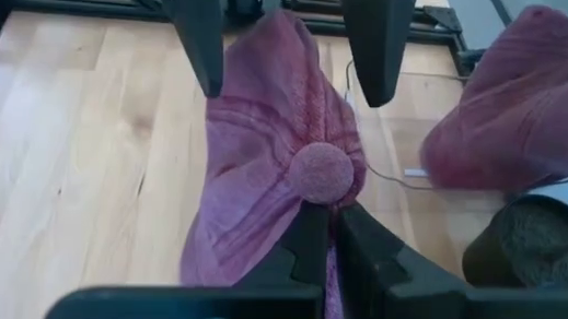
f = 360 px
the spot at pixel (x=114, y=58) or the spot at pixel (x=269, y=149) nearer camera ... the spot at pixel (x=269, y=149)
the spot at pixel (x=416, y=105) or the spot at pixel (x=155, y=225) farther away ... the spot at pixel (x=416, y=105)
line length the spot at pixel (x=155, y=225) to the spot at pixel (x=443, y=191) ... 368 millimetres
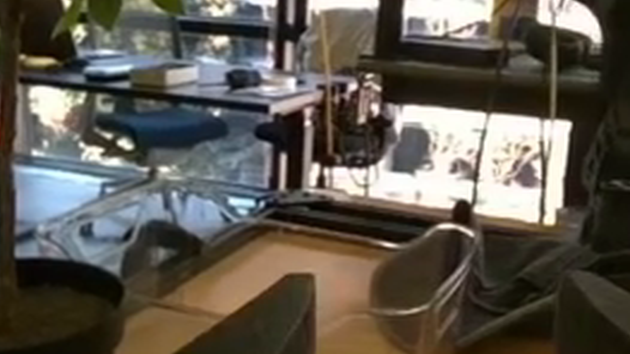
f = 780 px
the spot at pixel (x=336, y=288) or the spot at pixel (x=418, y=46) nearer camera ... the spot at pixel (x=336, y=288)
the spot at pixel (x=271, y=319) or the spot at pixel (x=262, y=20) farther away ... the spot at pixel (x=262, y=20)
line length the spot at pixel (x=616, y=206) to the spot at pixel (x=252, y=92) ... 1681 millimetres
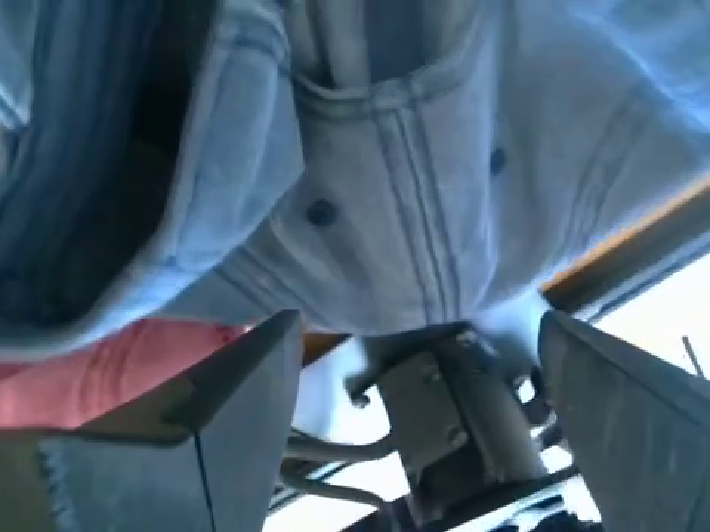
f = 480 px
the spot at pixel (x=623, y=275) or the spot at pixel (x=414, y=73) nearer camera ... the spot at pixel (x=414, y=73)
the spot at pixel (x=642, y=334) or the spot at pixel (x=287, y=342) farther away ... the spot at pixel (x=642, y=334)
line length the spot at pixel (x=642, y=334) to the spot at pixel (x=287, y=342) ... 205 millimetres
